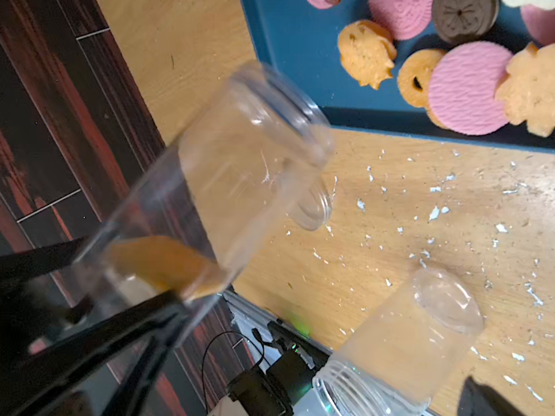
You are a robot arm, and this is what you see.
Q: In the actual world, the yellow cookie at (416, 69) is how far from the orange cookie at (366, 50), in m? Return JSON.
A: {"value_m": 0.032}
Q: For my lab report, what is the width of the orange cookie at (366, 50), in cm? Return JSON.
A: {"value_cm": 3.9}
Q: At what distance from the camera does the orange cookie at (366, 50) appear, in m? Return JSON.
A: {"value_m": 0.232}
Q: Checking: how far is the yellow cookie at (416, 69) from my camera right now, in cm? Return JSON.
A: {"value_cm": 22.2}
